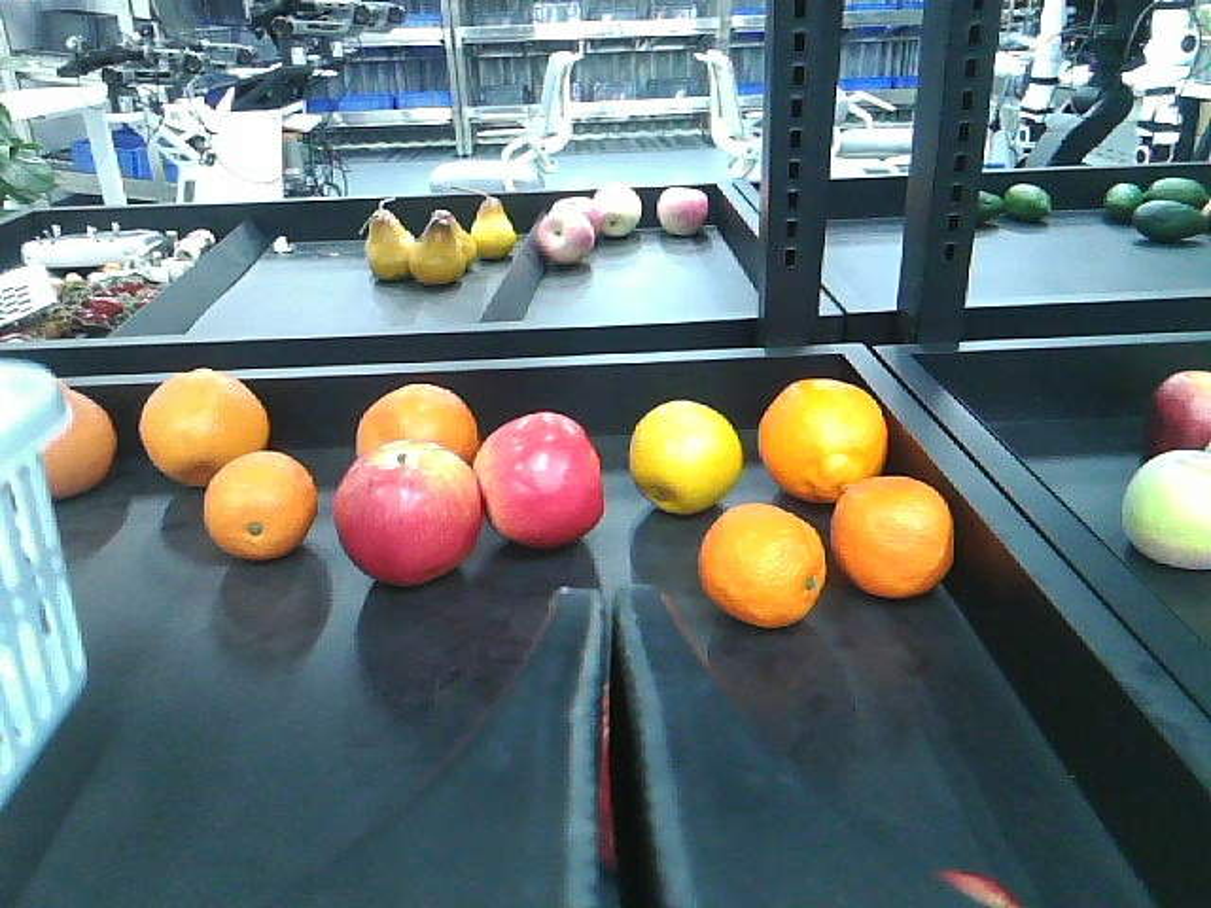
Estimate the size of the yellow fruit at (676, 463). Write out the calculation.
True span ≈ 8.2 cm
Edges: (645, 495), (724, 416)
Apparent span = √((724 - 645)² + (495 - 416)²) = 112 px
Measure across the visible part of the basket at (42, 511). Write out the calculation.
True span ≈ 17.1 cm
Edges: (42, 367), (42, 746)
Apparent span = 746 - 367 = 379 px
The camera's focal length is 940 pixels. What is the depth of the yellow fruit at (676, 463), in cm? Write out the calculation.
Distance = focal length · true span / apparent span = 940 · 8.2 / 112 = 68.8 cm
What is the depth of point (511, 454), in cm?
63.0
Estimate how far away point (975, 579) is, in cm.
55.8
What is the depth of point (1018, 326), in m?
0.895
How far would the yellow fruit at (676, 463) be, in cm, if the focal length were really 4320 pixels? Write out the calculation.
Distance = focal length · true span / apparent span = 4320 · 8.2 / 112 = 316.3 cm
